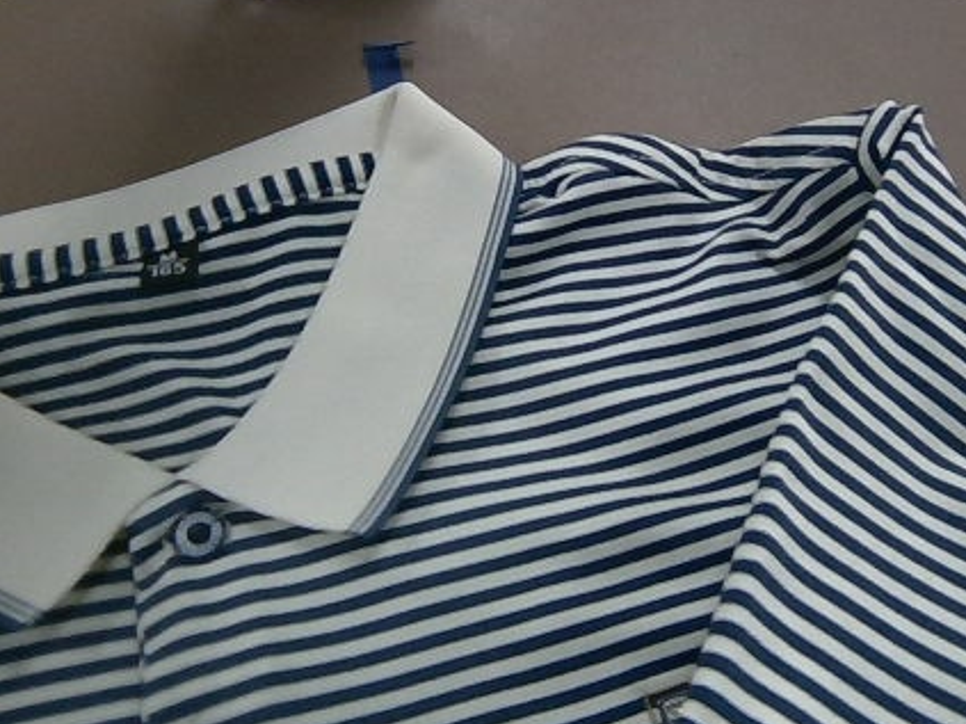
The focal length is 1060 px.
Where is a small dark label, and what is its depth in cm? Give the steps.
Location: (170, 270)
Opposite edges: (141, 270), (198, 263)
Apparent size = √((198 − 141)² + (270 − 263)²) = 57 px
Real size ≈ 1.4 cm
Distance from the camera = focal length × real size ÷ apparent size = 1060 × 1.4 ÷ 57 = 26.0 cm
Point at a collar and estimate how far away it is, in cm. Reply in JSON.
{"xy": [7, 501], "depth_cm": 23.7}
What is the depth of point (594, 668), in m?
0.225
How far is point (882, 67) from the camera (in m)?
0.327
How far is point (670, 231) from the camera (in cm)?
28.9
